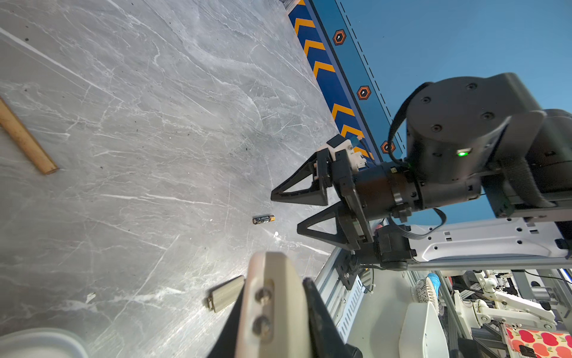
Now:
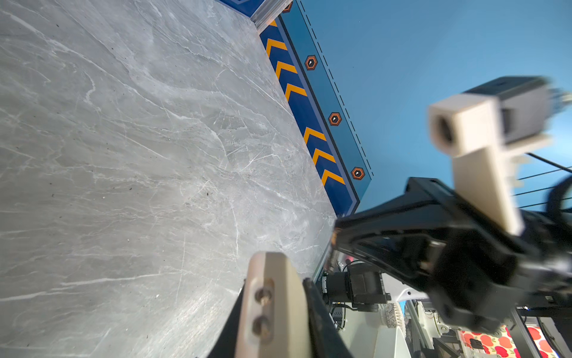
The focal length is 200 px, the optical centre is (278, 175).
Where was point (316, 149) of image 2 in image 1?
[345, 125]
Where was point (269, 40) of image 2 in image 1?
[297, 19]
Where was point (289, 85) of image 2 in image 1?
[317, 62]
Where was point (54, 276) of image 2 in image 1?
[141, 187]
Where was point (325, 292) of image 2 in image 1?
[353, 253]
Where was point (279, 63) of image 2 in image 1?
[307, 41]
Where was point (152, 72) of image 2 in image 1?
[200, 44]
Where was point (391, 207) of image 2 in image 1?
moved
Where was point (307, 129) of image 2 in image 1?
[335, 105]
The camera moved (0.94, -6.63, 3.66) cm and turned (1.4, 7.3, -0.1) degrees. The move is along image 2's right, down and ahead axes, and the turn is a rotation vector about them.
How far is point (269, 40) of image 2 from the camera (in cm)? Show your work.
Match in image 1: (297, 19)
Lens distortion: small, but non-square pixels can throw off triangulation
Depth ≈ 73.6 cm
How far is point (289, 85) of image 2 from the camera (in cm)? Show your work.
Match in image 1: (317, 62)
Lens distortion: small, but non-square pixels can throw off triangulation
Depth ≈ 74.6 cm
